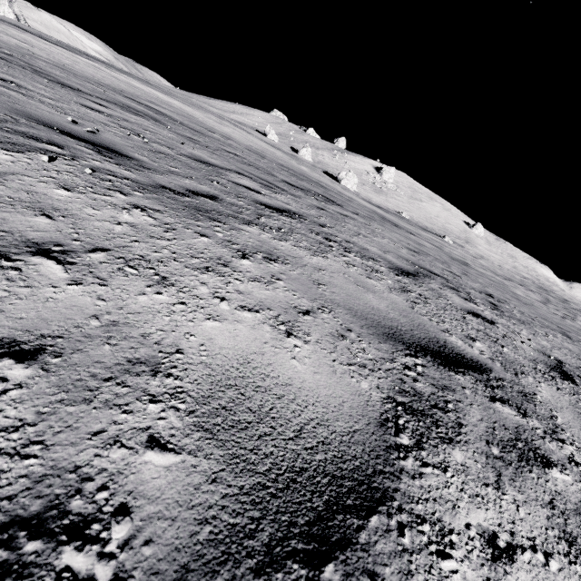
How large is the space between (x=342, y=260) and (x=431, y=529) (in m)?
2.60

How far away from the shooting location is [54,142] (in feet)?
8.61

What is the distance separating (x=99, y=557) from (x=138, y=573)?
0.09m

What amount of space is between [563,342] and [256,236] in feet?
21.2

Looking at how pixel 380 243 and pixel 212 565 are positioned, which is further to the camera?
pixel 380 243

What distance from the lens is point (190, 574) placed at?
63 cm

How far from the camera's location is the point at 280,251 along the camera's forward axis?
8.49 feet

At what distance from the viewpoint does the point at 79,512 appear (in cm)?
65

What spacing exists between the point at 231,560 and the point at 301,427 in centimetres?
45

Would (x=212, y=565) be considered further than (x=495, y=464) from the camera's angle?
No

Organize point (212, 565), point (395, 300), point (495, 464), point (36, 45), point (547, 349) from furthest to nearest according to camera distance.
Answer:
point (36, 45)
point (547, 349)
point (395, 300)
point (495, 464)
point (212, 565)

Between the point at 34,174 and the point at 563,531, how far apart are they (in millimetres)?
3351

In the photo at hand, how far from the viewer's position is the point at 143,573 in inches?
24.0

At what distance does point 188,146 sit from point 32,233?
18.7ft

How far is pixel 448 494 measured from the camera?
1.08 metres

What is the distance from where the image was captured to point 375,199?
45.4 meters

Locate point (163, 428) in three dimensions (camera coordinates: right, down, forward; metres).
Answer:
(-0.38, 0.41, 0.87)

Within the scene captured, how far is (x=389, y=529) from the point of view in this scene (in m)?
0.89

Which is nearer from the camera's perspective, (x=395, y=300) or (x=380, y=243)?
(x=395, y=300)

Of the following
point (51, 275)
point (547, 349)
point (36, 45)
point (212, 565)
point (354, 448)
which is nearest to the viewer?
point (212, 565)

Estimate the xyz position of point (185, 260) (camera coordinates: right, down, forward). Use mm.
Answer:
(-618, -179, 1712)

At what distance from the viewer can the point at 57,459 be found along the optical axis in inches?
27.8

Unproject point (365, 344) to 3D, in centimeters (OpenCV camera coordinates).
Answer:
(45, 32, 174)
